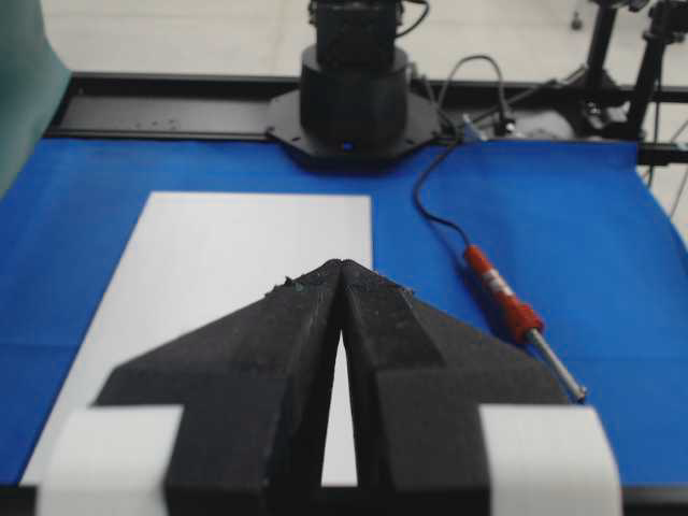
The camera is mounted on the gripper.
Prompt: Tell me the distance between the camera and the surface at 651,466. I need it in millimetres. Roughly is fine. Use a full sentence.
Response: The distance from the camera to the surface at 651,466 is 376 mm.

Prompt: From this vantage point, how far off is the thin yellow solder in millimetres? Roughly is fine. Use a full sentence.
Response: I'd need a view that shows the thin yellow solder, and this one doesn't.

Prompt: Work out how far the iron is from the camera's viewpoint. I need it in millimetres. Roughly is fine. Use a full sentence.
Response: The iron has a depth from the camera of 458 mm.

